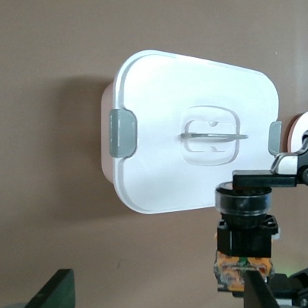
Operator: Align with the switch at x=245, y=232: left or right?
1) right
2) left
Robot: 1) right
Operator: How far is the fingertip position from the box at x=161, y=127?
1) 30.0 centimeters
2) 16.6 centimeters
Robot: 1) 30.0 centimeters
